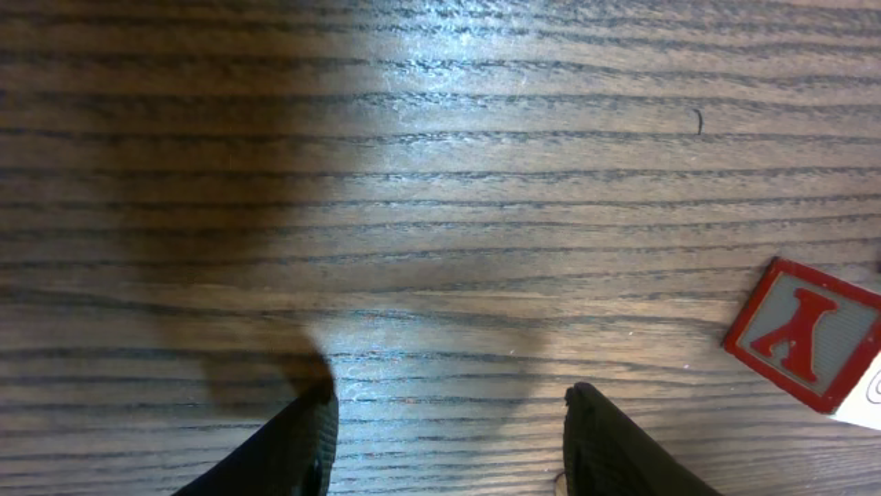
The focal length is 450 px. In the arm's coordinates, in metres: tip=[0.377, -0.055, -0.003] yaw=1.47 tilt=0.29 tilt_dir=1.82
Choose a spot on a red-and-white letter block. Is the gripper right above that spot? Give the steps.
Red-and-white letter block: pixel (803, 336)
Going straight down, the gripper lands at: (429, 384)
Error right in the image ≈ 0.090 m
Error up in the image ≈ 0.008 m
Image right, in the arm's axes = (cos(yaw), sin(yaw)) = (cos(1.47), sin(1.47)) = (0.101, 0.995)
Image up, in the arm's axes = (-sin(yaw), cos(yaw)) = (-0.995, 0.101)
Move = error right × image right + error up × image up = 0.090 × (0.101, 0.995) + 0.008 × (-0.995, 0.101) = (0.001, 0.090) m
New position = tip + move = (0.377, -0.055) + (0.001, 0.090) = (0.378, 0.035) m
Length of the move = √(0.001² + 0.090²) = 0.090 m
Lined up (within 0.02 m)? 0.090 ≥ 0.02, so no
